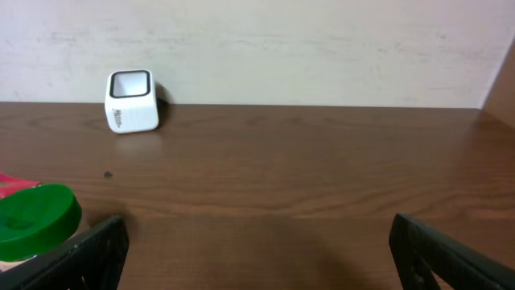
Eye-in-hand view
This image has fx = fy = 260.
How far do I shift left or right to line up with the green lid in meters? Positive means right.
-0.174
